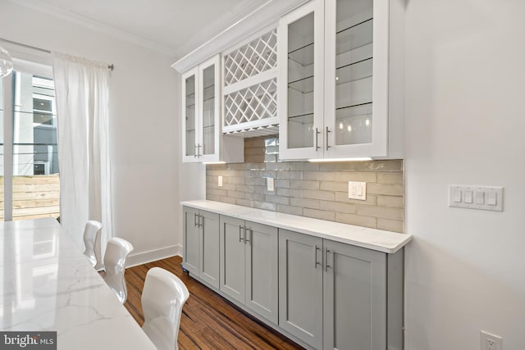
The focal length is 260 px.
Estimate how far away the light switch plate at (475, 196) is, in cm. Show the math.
Edges: (448, 197), (503, 199)
Physical size ≈ 29.5 cm
Apparent size = sqrt((503 - 448)^2 + (199 - 197)^2) = 55 px
Depth = focal length * physical size / apparent size = 260 * 29.5 / 55 = 139.5 cm
